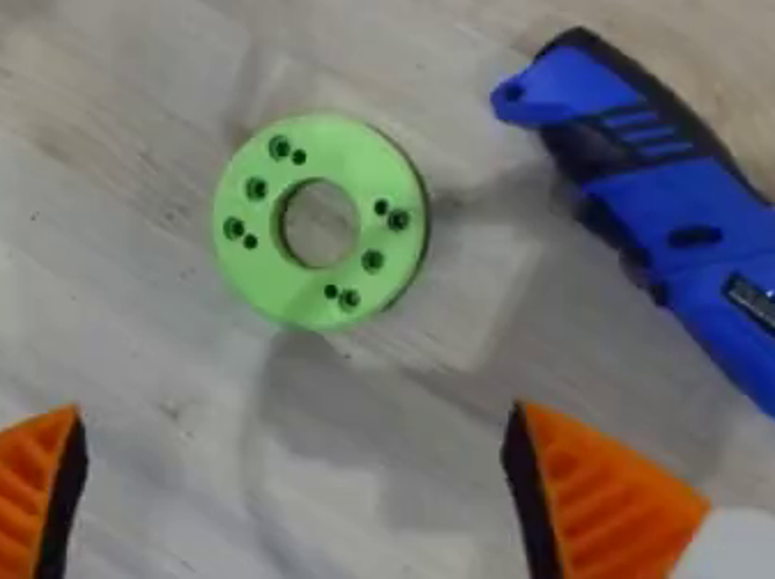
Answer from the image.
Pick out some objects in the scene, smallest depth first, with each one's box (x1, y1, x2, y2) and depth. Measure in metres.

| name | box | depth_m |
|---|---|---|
| black plastic part | [667, 225, 724, 248] | 0.306 |
| black plastic part | [538, 28, 773, 204] | 0.314 |
| green ring disc | [212, 115, 428, 331] | 0.357 |

